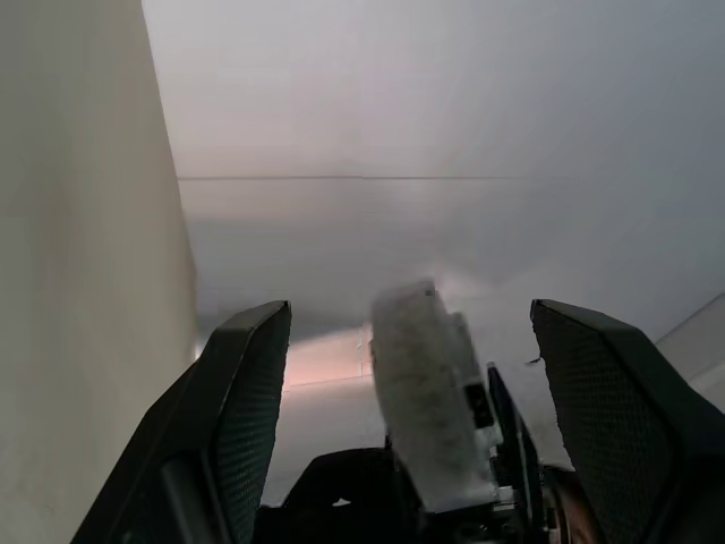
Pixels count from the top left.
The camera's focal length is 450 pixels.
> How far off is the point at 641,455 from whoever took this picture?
Roughly 66 mm.
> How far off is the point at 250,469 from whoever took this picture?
Roughly 72 mm.
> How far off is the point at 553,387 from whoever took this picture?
Roughly 98 mm.
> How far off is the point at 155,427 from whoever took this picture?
Roughly 65 mm.
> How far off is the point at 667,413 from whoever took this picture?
Roughly 62 mm.
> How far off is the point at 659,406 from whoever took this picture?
Roughly 63 mm.
